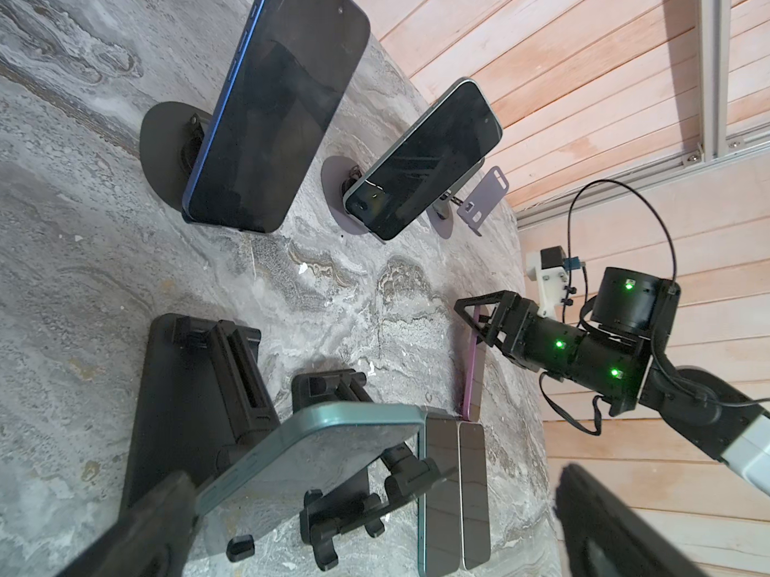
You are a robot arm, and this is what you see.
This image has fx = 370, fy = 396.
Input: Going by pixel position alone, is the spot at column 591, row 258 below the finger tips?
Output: no
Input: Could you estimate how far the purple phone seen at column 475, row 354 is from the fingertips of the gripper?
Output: approx 0.433 m
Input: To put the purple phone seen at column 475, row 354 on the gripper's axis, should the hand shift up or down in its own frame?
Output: down
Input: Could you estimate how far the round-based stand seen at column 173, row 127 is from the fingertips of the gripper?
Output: approx 0.256 m
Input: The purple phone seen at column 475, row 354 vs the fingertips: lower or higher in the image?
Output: higher
